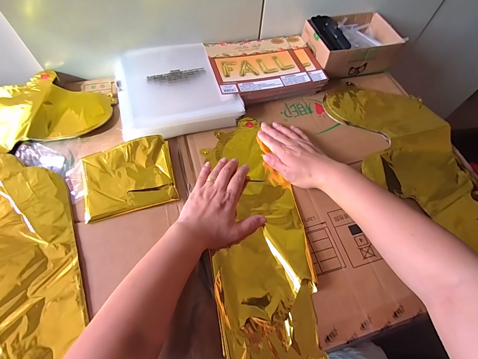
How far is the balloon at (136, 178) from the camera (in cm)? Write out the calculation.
Edges: (83, 187), (172, 164)
Physical size: about 14.9 cm
Size in pixels = sqrt((172 - 83)^2 + (187 - 164)^2) = 92 px
Focal length: about 250 px
Depth = focal length * physical size / size in pixels = 250 * 14.9 / 92 = 40.5 cm
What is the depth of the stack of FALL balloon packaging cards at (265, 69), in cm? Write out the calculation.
Edges: (214, 75), (320, 65)
Physical size: about 23.0 cm
Size in pixels = sqrt((320 - 214)^2 + (75 - 65)^2) = 106 px
Depth = focal length * physical size / size in pixels = 250 * 23.0 / 106 = 54.2 cm
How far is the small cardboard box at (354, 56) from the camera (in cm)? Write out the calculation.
Edges: (310, 49), (407, 39)
Physical size: about 21.8 cm
Size in pixels = sqrt((407 - 310)^2 + (49 - 39)^2) = 98 px
Depth = focal length * physical size / size in pixels = 250 * 21.8 / 98 = 55.6 cm
